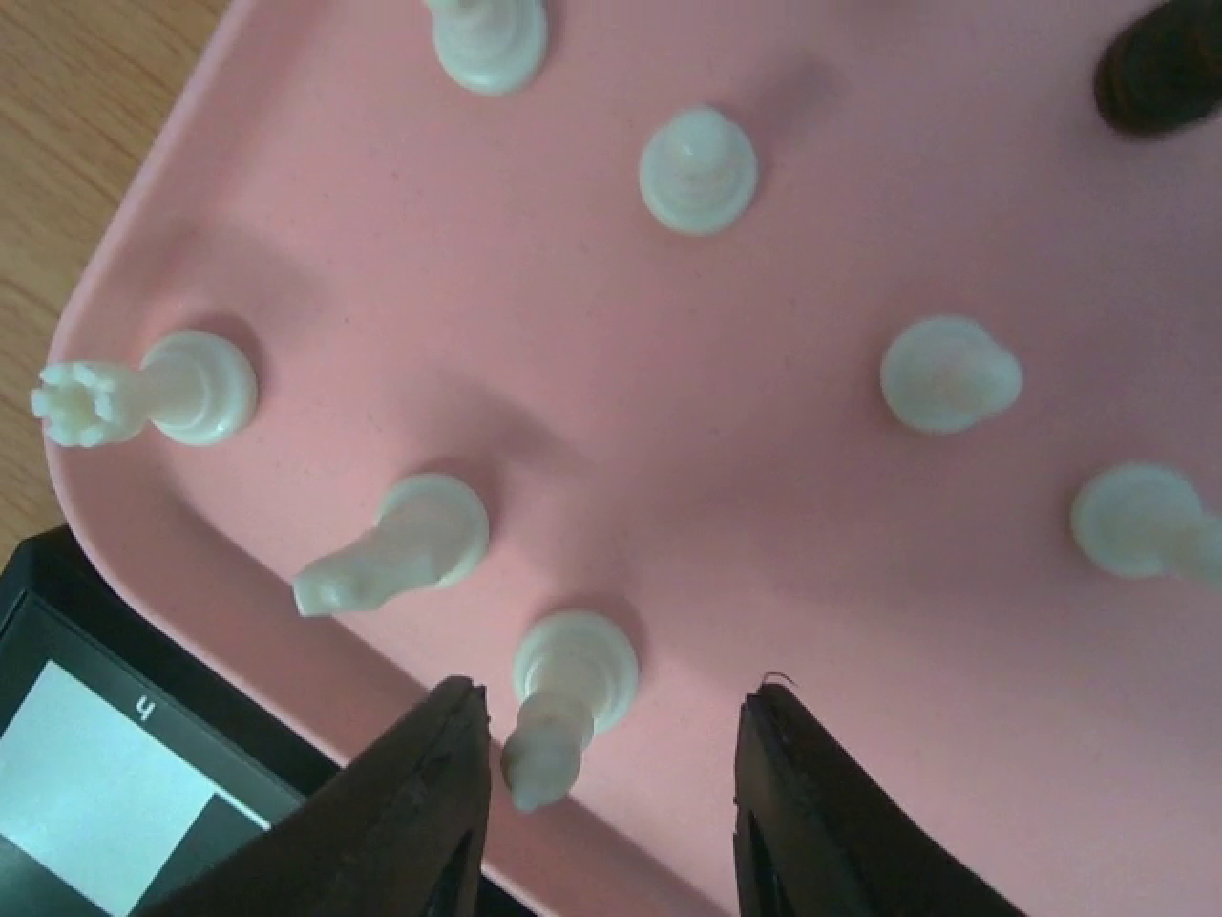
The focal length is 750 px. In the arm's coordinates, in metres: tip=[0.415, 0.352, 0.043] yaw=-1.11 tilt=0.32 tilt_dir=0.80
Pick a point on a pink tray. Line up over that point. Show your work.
Pink tray: at (764, 478)
Spot straight below the gripper: (636, 653)
Gap right in the picture ≈ 0.019 m
Gap up in the picture ≈ 0.027 m
Picture right, in the arm's axes = (cos(yaw), sin(yaw)) = (cos(-1.11), sin(-1.11)) = (0.445, -0.896)
Picture up, in the arm's axes = (-sin(yaw), cos(yaw)) = (0.896, 0.445)
Move = gap right · picture right + gap up · picture up = 0.019 · (0.445, -0.896) + 0.027 · (0.896, 0.445) = (0.033, -0.005) m
Target = tip + move = (0.415, 0.352) + (0.033, -0.005) = (0.448, 0.347) m
Length of the move = √(0.033² + (-0.005)²) = 0.033 m
Lined up already (within 0.02 m)? 0.033 ≥ 0.02, so no
